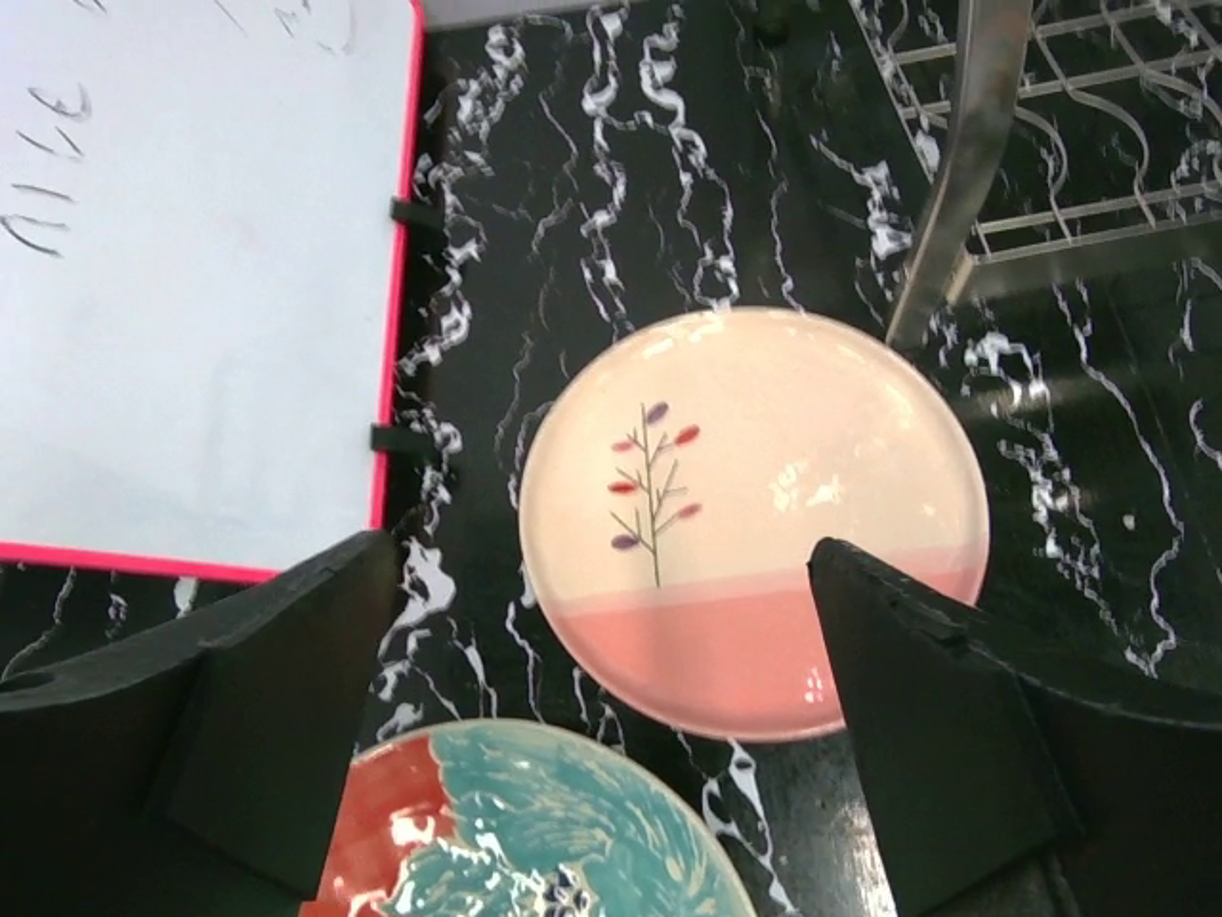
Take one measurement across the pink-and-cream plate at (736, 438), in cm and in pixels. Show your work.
True size ≈ 20.8 cm
Opposite edges: (589, 669), (904, 363)
Size in pixels = √((904 − 589)² + (669 − 363)²) = 439 px
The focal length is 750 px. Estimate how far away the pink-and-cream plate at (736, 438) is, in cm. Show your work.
Depth = focal length × true size / size in pixels = 750 × 20.8 / 439 = 35.5 cm
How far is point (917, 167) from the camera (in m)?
0.426
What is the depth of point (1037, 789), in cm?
7.4
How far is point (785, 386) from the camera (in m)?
0.369
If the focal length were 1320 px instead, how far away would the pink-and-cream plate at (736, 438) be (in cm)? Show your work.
Depth = focal length × true size / size in pixels = 1320 × 20.8 / 439 = 62.5 cm
